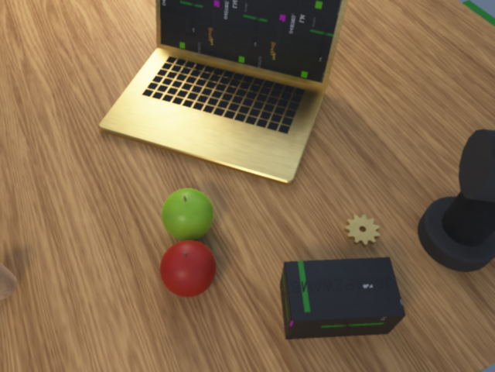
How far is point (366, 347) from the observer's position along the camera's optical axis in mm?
508

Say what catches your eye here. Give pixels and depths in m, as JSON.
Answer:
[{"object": "laptop", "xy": [233, 83], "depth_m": 0.756}, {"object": "box", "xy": [339, 297], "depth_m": 0.471}]

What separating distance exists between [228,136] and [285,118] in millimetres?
103

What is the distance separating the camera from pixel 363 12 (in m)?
0.913

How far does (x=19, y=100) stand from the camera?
2.430 feet

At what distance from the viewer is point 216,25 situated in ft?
2.462

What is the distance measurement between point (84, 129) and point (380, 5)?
0.678 m

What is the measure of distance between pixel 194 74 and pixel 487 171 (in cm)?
51.3

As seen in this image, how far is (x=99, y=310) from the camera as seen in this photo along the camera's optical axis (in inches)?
20.80

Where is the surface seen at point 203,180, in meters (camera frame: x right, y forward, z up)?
(-0.066, 0.647, 0.008)

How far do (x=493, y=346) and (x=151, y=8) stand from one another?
0.859 metres

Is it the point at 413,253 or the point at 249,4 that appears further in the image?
the point at 249,4

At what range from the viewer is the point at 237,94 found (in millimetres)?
740

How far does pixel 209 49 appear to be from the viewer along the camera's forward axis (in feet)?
2.560

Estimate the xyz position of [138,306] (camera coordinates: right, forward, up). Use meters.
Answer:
(-0.136, 0.532, -0.150)

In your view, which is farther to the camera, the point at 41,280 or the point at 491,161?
the point at 41,280

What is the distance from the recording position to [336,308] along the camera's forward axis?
1.523ft

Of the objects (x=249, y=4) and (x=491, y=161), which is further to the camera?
(x=249, y=4)
